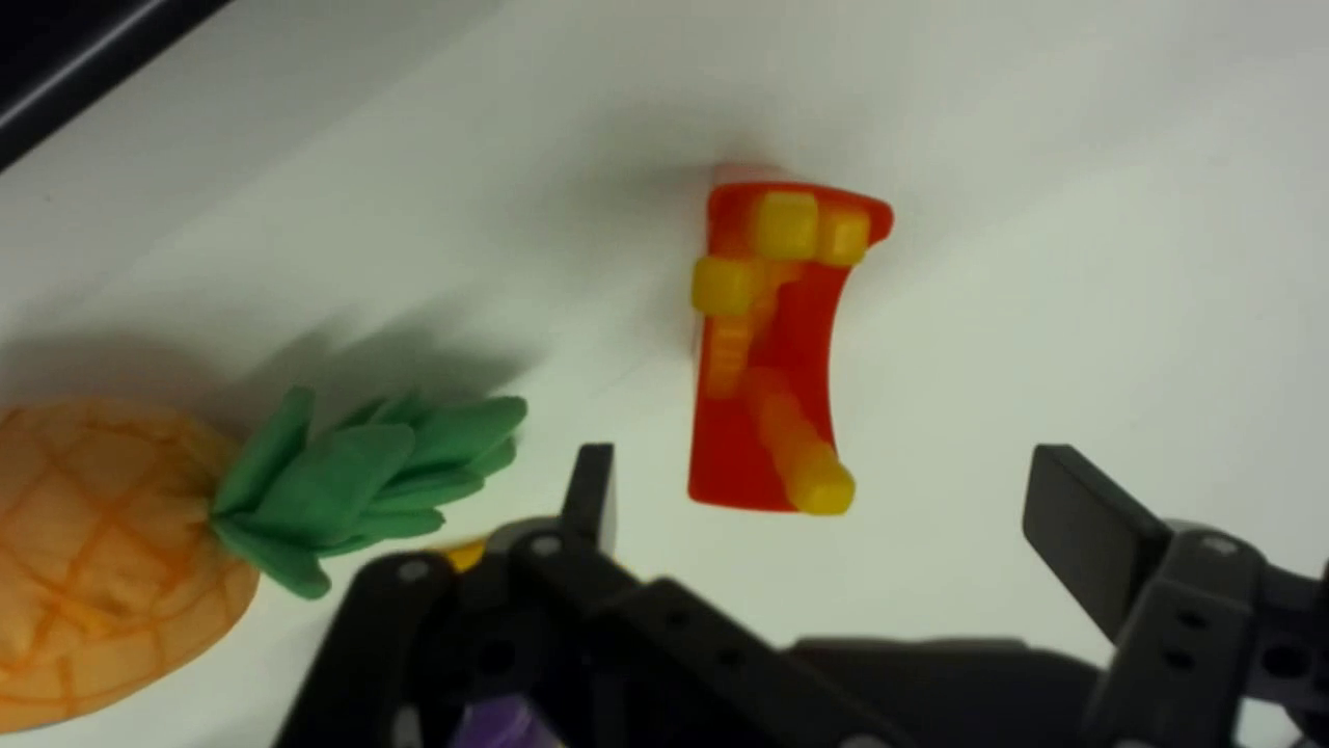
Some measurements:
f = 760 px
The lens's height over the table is 217mm.
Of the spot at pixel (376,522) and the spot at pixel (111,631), the spot at pixel (111,631) is higher.
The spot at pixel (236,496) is 47mm above the table.
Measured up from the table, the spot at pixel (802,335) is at 35mm.
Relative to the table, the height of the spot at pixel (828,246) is 48mm.
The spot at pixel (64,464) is 53mm above the table.
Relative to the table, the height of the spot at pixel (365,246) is 0mm.
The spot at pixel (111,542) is 65mm above the table.
